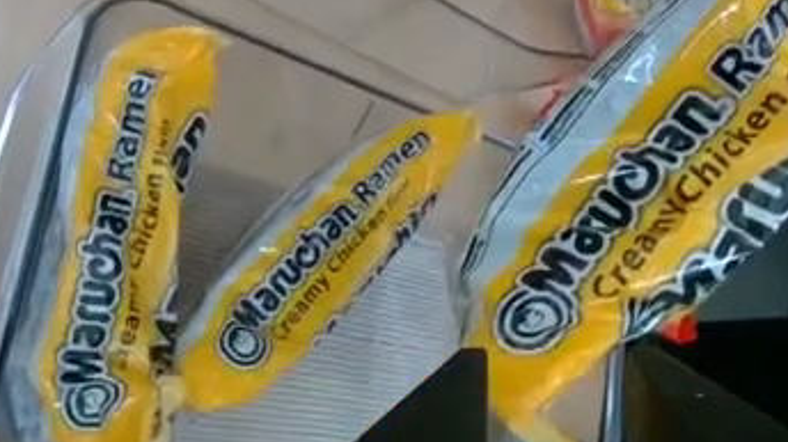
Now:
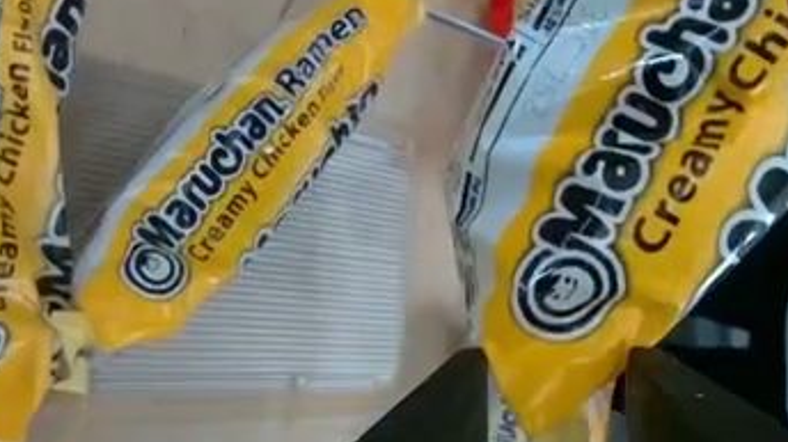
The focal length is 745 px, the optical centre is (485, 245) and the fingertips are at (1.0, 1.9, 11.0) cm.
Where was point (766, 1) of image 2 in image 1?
[707, 143]
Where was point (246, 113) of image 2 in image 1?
[326, 217]
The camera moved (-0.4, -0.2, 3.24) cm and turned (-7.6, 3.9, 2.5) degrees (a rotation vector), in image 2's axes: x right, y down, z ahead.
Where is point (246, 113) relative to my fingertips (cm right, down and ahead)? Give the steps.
Same point in image 1: (326, 217)
Lens distortion: small
Without the rotation = (326, 217) rotated by (7.6, -3.9, -2.5) degrees = (266, 124)
Disparity in x = 266 - 246 = 20 px
Pixels from centre = 266 - 485 = -219 px
Depth = (focal length * move right - pixels from centre * move ahead) / disparity = (745 * (-0.4) - (-219) * 3.24) / 20 = (-298 - (-709.56)) / 20 = 411.56 / 20 = 20.6 cm
Right of the camera = (x - centre x) * depth / focal length = (246 - 485) * 20.6 / 745 = -6.6 cm
Down from the camera = (y - centre y) * depth / focal length = (113 - 245) * 20.6 / 745 = -3.6 cm
From the fingertips = (right, down, depth) - fingertips = (-6.6, -3.6, 20.6) - (1.0, 1.9, 11.0) = (-7.6, -5.5, 9.6) cm
Between the fingers? no
